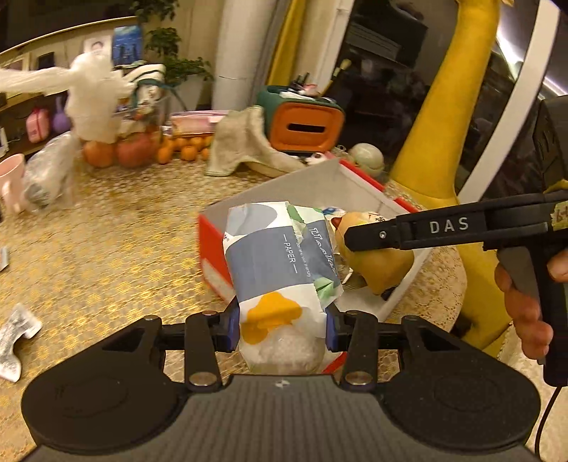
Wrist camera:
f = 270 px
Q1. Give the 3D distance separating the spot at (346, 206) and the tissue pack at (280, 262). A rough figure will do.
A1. Estimated: 374 millimeters.

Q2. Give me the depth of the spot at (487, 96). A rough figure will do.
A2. It's roughly 1371 millimeters from the lens.

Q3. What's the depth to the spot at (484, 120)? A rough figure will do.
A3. That's 1443 millimeters.

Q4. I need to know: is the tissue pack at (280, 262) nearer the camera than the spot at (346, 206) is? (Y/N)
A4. Y

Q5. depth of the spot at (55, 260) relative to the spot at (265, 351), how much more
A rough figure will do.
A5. It's 178 millimeters farther away.

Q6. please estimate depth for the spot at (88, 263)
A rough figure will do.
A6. 311 millimeters.

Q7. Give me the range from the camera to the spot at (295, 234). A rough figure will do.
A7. It's about 134 millimeters away.

